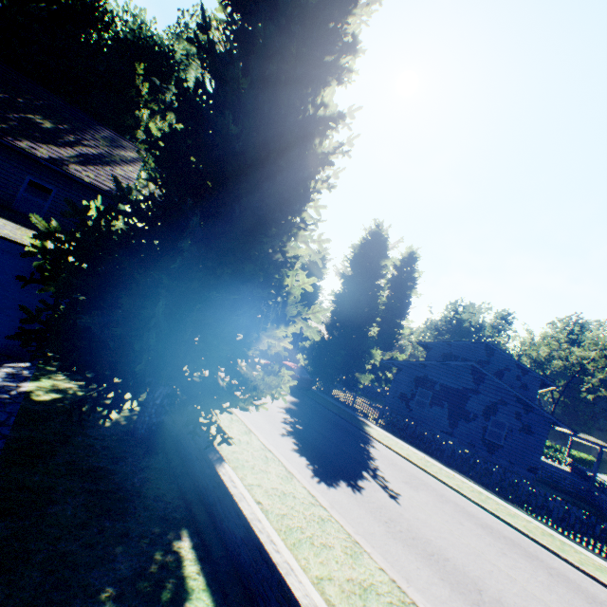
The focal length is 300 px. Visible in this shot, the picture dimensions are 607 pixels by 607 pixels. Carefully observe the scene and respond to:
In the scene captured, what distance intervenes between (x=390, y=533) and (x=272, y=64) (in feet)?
38.8

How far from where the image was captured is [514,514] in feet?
42.2

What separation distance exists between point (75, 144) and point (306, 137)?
1426 centimetres

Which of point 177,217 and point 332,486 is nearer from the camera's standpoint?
point 177,217

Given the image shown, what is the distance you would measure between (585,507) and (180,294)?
2930 centimetres

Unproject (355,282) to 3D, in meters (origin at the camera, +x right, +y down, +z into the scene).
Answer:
(4.50, -1.86, 26.44)

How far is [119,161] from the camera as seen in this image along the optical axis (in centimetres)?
1684

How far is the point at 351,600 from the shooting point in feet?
16.5

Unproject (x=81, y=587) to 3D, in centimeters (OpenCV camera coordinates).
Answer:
(-276, 352, 377)

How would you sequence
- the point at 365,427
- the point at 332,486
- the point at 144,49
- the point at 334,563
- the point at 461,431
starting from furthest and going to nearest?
1. the point at 144,49
2. the point at 461,431
3. the point at 365,427
4. the point at 332,486
5. the point at 334,563

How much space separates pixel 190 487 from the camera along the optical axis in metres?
6.36

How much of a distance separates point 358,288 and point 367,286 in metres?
1.66

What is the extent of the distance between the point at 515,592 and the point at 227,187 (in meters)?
11.9

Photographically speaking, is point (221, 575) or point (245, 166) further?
point (245, 166)

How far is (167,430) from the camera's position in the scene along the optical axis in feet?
27.8

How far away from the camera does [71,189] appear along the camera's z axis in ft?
45.4

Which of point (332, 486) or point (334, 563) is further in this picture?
point (332, 486)

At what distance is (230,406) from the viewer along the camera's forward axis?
798 cm

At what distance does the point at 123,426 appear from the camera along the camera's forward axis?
8000 millimetres

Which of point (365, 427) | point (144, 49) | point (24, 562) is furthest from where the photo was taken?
point (144, 49)

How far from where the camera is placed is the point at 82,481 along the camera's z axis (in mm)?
5520

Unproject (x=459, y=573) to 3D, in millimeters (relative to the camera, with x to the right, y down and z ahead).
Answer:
(3697, 6394, 7191)

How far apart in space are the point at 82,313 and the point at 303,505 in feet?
23.0
